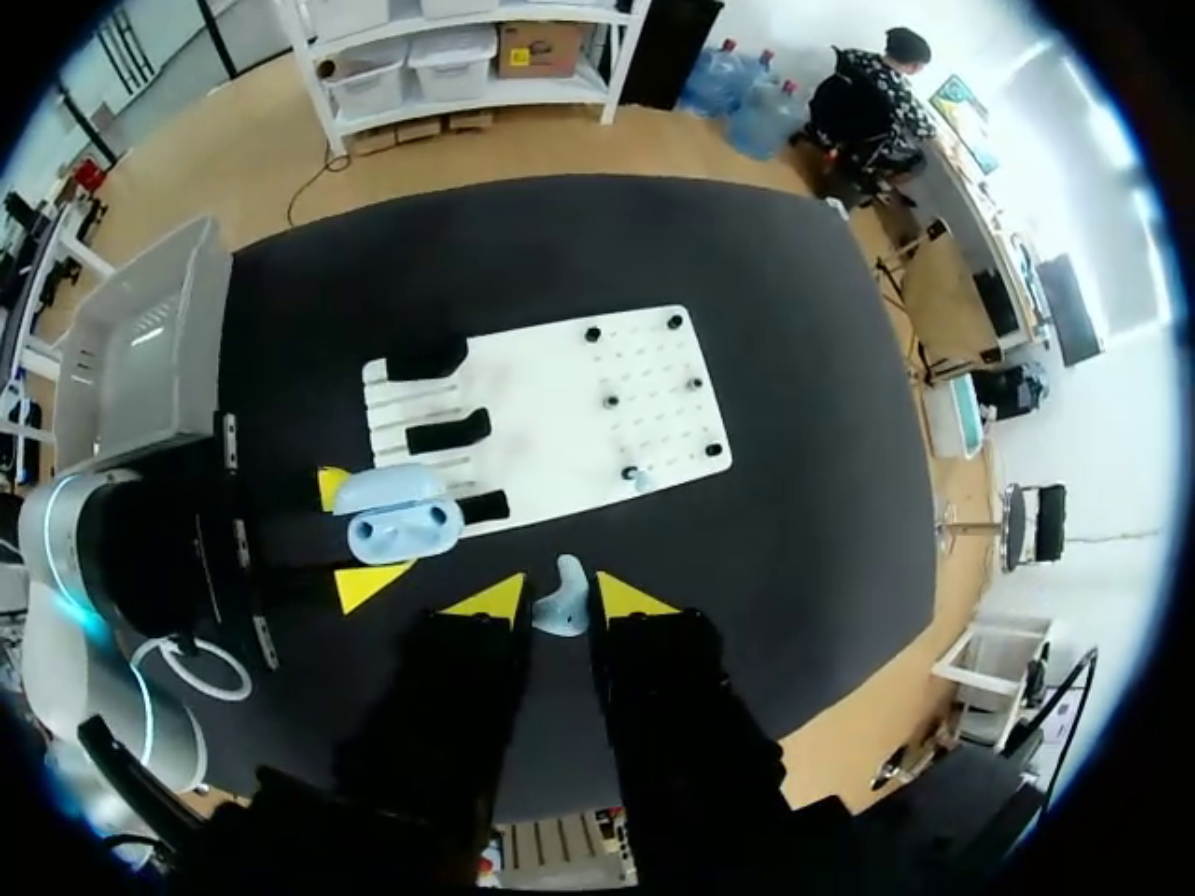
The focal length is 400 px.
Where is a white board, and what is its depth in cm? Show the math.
Position in the image: (544, 413)
Edges: (521, 330), (567, 514)
Apparent size = sqrt((567 - 521)^2 + (514 - 330)^2) = 190 px
Physical size: about 15.8 cm
Distance from the camera = focal length * physical size / apparent size = 400 * 15.8 / 190 = 33.3 cm
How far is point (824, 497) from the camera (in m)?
0.356
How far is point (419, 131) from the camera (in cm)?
113.6
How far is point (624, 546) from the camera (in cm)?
31.8
